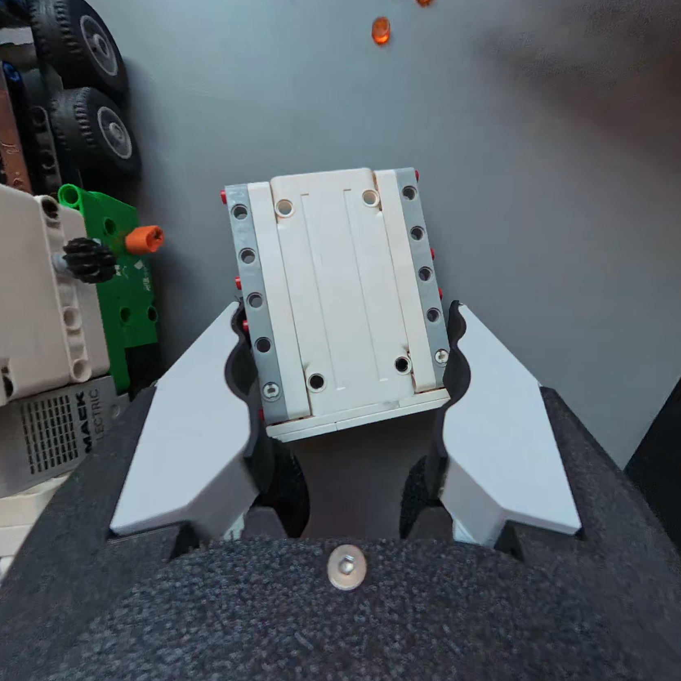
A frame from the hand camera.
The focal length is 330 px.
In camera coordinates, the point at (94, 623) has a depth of 48 millimeters.
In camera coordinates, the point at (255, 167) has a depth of 148 millimeters.
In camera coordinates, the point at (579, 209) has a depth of 144 millimeters.
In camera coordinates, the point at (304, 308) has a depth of 119 millimeters.
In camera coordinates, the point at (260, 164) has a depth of 148 millimeters.
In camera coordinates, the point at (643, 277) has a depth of 146 millimeters.
